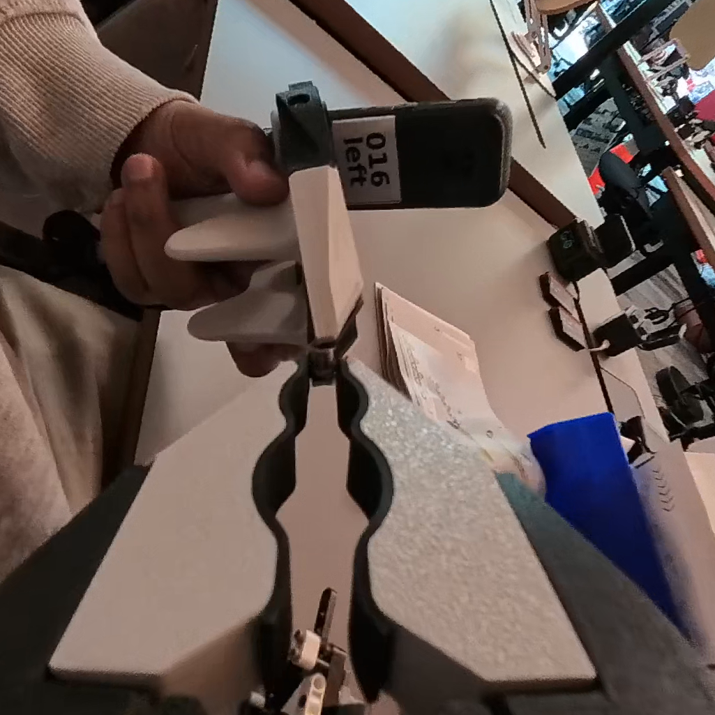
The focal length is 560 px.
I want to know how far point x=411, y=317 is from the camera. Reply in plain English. Seen from the camera, point x=411, y=317 lies at a depth of 50.6 cm.
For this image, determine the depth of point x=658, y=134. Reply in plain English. Measured from the camera, point x=658, y=134 is 250.0 cm away.
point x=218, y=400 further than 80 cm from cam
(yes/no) no
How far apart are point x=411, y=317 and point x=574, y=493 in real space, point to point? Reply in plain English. The direct distance between point x=411, y=317 and point x=574, y=493 works out to 19.8 cm.
